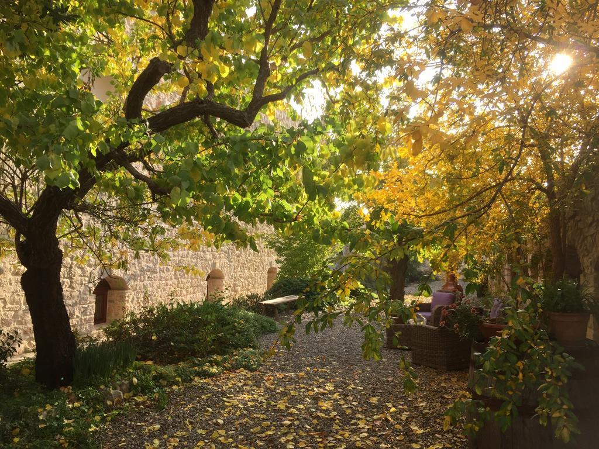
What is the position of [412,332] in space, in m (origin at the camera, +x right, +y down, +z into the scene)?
(1.67, 1.60, 7.10)

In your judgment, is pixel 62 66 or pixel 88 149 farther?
pixel 62 66

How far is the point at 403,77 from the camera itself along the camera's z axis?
2.49 metres

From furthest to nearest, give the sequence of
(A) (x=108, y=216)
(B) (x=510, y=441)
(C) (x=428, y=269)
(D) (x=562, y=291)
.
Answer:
1. (C) (x=428, y=269)
2. (A) (x=108, y=216)
3. (D) (x=562, y=291)
4. (B) (x=510, y=441)

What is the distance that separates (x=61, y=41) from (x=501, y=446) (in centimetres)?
435

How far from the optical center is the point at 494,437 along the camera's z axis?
3.29 metres

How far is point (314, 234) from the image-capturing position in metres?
4.23

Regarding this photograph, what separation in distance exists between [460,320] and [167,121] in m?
4.38

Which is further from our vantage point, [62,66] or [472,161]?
[472,161]

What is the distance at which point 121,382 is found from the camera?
5.15 metres

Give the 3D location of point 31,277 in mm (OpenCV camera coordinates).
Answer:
(-2842, 567, 5078)

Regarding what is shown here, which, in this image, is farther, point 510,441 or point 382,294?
point 510,441

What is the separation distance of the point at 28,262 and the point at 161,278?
5283 millimetres

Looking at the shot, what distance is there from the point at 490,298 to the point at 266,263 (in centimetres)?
1274

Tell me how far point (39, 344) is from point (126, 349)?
3.26 feet

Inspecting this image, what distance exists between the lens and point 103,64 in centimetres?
568

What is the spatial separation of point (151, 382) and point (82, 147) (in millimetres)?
3241

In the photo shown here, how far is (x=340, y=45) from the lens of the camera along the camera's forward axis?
411 centimetres

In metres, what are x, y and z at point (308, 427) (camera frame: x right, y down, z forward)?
(0.09, 1.91, 4.52)

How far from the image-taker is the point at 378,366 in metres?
6.91

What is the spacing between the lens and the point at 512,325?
2.34m

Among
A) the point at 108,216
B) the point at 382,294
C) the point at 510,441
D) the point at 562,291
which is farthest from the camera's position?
the point at 108,216

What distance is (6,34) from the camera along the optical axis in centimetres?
325
